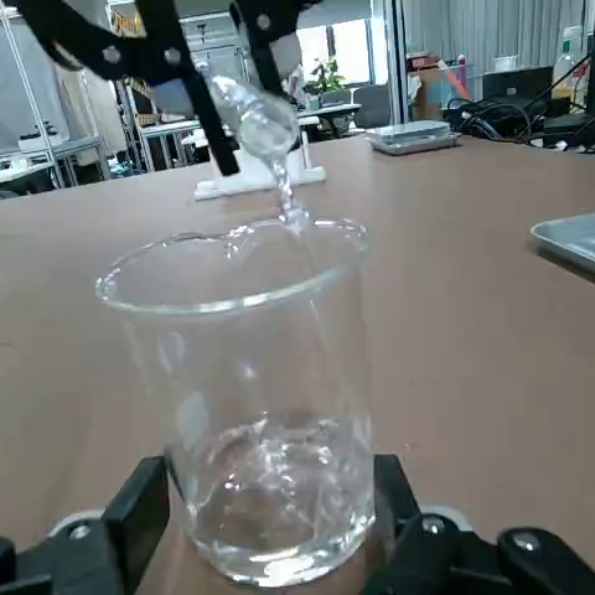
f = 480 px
### Along the approach axis only, how far from the fingertips to the tube at (x=255, y=118)? Use mm. Return JSON.
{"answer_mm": 94}

### How much lateral travel brings the tool tip in line with the tube at (x=255, y=118)? Use mm. Return JSON. Count right as positive.
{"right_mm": -14}

